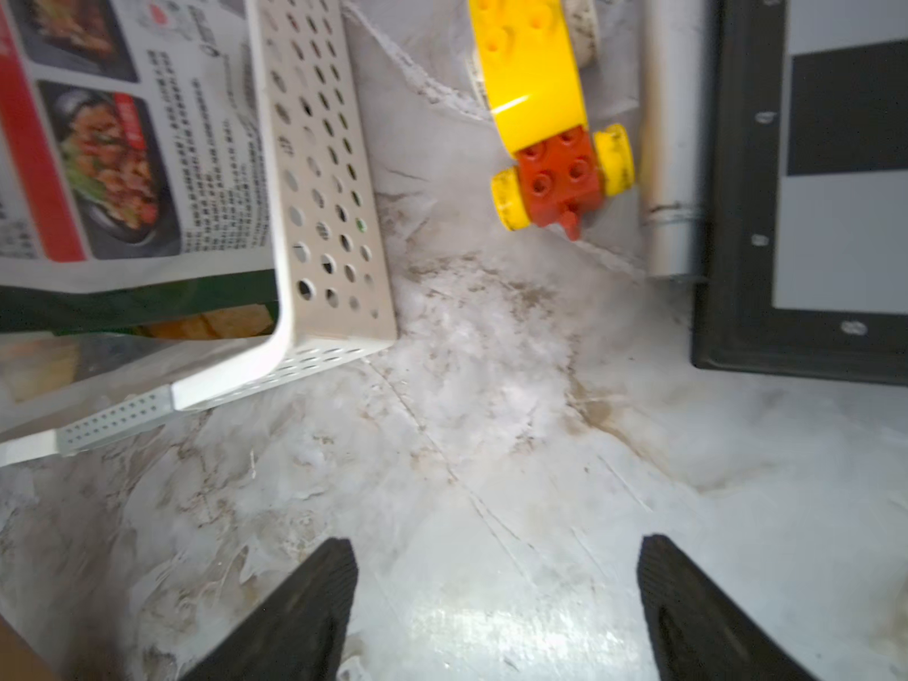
**closer to the fingertips — the chessboard at 904,176 or the yellow-red toy?
[a] the chessboard [b] the yellow-red toy**
b

**Should the robot move its gripper left or right to get away from the grey tube?
[a] right [b] left**
b

**In comparison to the basket at 326,176, how is the chessboard at 904,176 placed relative to the camera: closer or farther?
[a] closer [b] farther**
a

